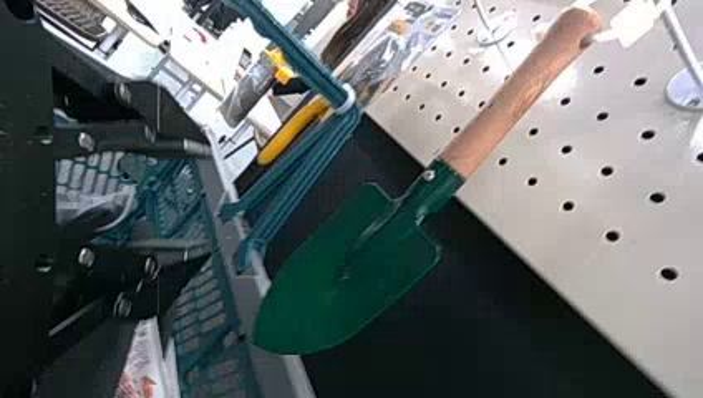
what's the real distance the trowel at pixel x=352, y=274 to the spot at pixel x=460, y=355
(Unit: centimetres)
It comes to 9.9 cm.

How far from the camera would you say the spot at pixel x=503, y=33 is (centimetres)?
It's about 32.6 cm away.

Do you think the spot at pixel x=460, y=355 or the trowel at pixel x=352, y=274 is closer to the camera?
the trowel at pixel x=352, y=274

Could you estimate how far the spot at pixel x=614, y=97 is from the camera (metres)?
Estimated at 0.230 m.

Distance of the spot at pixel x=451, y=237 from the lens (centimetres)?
It's 26.5 cm away.

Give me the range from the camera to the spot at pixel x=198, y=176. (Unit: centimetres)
About 29.3 cm.

